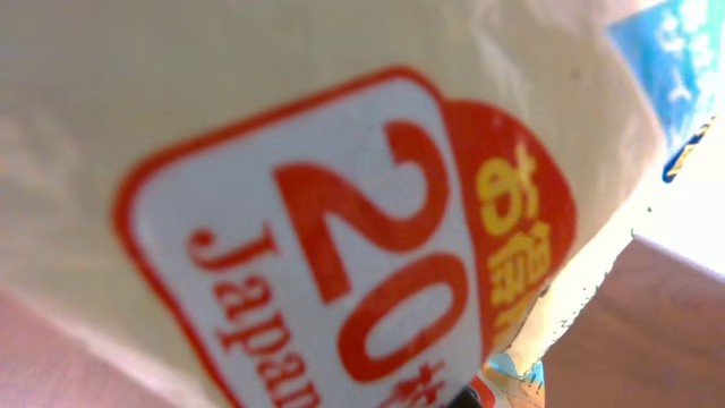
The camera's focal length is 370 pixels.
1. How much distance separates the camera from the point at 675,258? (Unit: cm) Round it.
roughly 46 cm
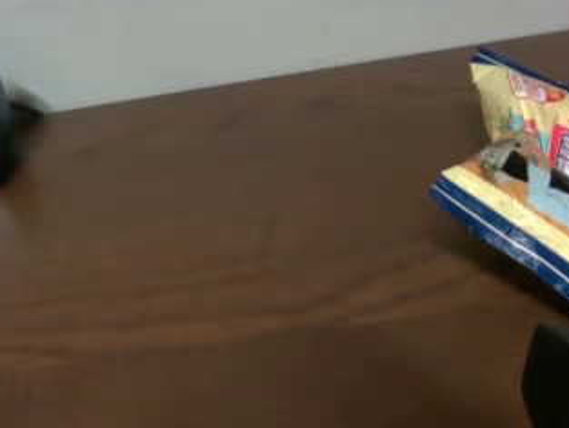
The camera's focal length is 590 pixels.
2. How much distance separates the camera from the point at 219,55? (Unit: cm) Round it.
roughly 59 cm
